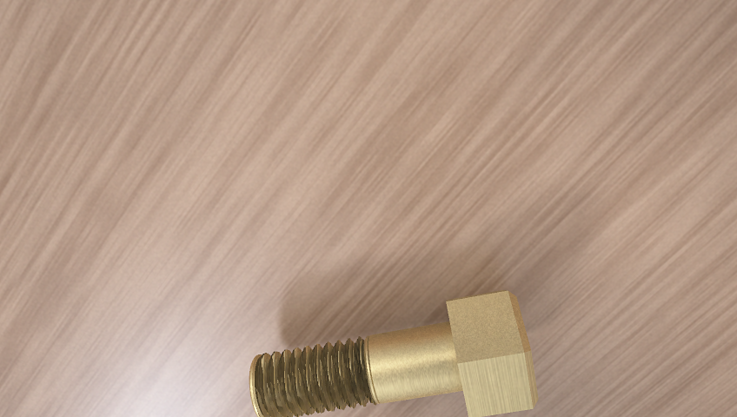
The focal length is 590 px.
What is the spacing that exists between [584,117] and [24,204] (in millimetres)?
128

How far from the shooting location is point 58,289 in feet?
0.48

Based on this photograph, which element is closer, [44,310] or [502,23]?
[502,23]

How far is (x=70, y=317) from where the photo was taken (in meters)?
0.15

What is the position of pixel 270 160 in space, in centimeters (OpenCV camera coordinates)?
(-2.2, -1.1, 13.1)

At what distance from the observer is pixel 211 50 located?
0.402 feet

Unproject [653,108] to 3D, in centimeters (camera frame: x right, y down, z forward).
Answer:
(6.0, -2.1, 12.4)

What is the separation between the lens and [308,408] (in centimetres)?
13.4

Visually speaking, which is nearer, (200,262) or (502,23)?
(502,23)

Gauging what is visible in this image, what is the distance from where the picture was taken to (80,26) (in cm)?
12.2

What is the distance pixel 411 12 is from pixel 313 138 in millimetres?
33

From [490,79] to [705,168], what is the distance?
0.05 m

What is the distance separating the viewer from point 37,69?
12.5 centimetres

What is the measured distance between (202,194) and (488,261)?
68 millimetres

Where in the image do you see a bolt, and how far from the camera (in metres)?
[408,365], 0.128 metres

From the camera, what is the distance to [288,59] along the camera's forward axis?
0.402 feet

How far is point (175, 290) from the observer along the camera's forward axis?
0.14 metres
